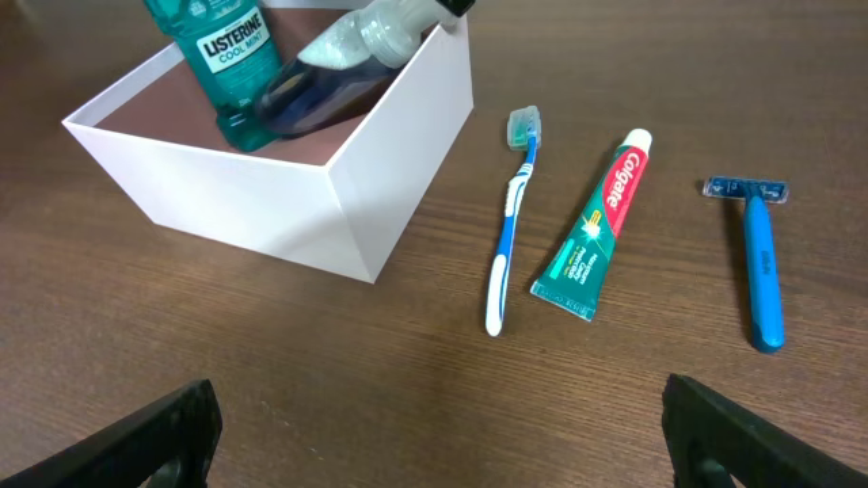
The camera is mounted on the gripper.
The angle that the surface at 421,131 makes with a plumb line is 1°.
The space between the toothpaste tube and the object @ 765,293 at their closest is 0.036 m.
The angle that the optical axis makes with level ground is 49°.
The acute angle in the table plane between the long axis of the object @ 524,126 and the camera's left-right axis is 80°.
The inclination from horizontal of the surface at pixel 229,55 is 86°.
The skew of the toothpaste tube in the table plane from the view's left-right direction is 54°.
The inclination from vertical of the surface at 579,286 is 74°.
